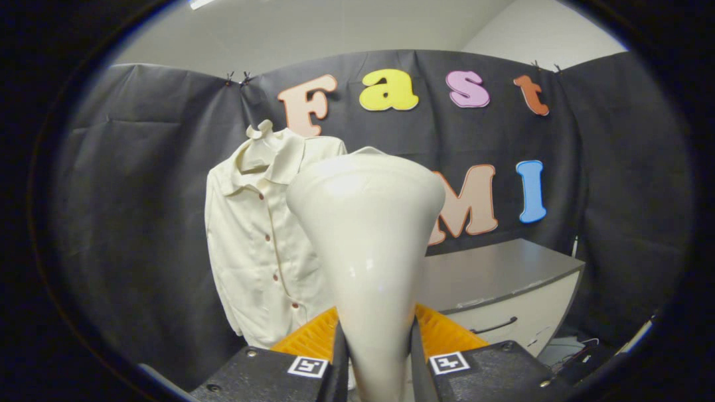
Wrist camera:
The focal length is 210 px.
Locate the cream garment steamer with one point.
column 368, row 242
Could you figure out which of the spot at column 373, row 120 and the cream shirt is farther away?
The spot at column 373, row 120.
